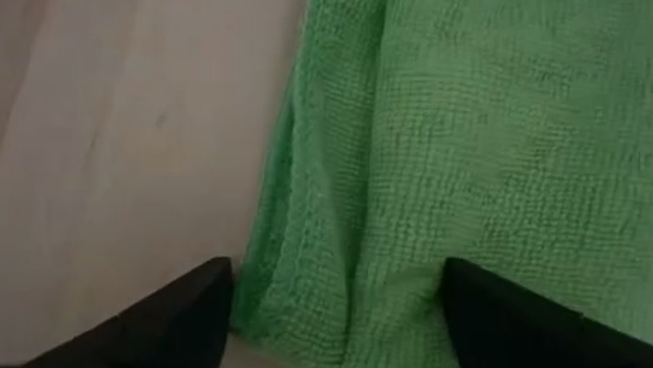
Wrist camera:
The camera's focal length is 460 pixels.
Operator: From the camera, how far is point (x=427, y=104), in cm?
Robot: 11.2
Operator: Estimate depth: point (x=256, y=324). Answer in cm.
Robot: 9.4
Operator: I'm trying to figure out if point (x=136, y=71) or point (x=534, y=131) is closer to the camera. Which?
Robot: point (x=136, y=71)
Operator: Judging from the image, how far is point (x=582, y=26) from point (x=534, y=131), in cm?
Robot: 3.4
Operator: point (x=582, y=26) vs point (x=77, y=9), which is further away
Robot: point (x=582, y=26)
